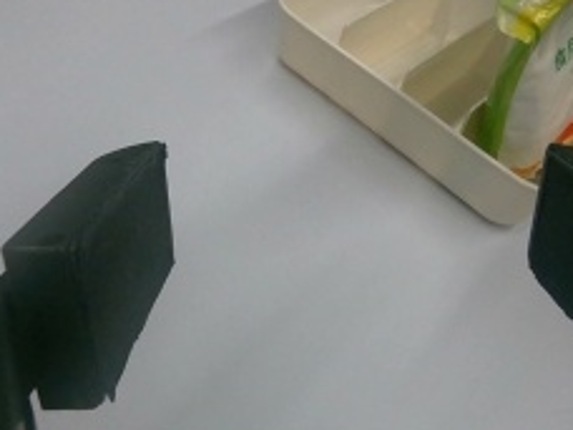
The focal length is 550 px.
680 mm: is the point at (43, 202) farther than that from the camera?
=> no
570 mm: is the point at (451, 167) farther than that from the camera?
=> no
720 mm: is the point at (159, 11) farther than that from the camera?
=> no
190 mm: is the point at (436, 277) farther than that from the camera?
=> yes
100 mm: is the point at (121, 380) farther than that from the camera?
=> yes
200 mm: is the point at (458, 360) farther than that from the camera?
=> yes
